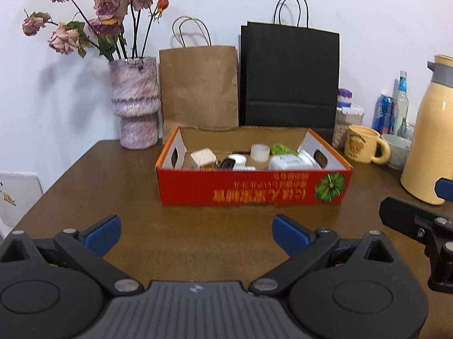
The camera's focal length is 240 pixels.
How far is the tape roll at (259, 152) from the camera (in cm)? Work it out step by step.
Actual size ≈ 4.8 cm
Edges: (250, 153), (270, 153)
Size in the image = 270 - 250 = 20 px
Distance from the camera = focal length × actual size / size in the image = 240 × 4.8 / 20 = 57.6 cm
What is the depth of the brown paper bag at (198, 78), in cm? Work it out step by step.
Actual size ≈ 21.0 cm
Edges: (160, 80), (237, 77)
Size in the image = √((237 - 160)² + (80 - 77)²) = 77 px
Distance from the camera = focal length × actual size / size in the image = 240 × 21.0 / 77 = 65.5 cm
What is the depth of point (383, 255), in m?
0.069
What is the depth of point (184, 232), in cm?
33.5
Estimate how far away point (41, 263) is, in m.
0.060
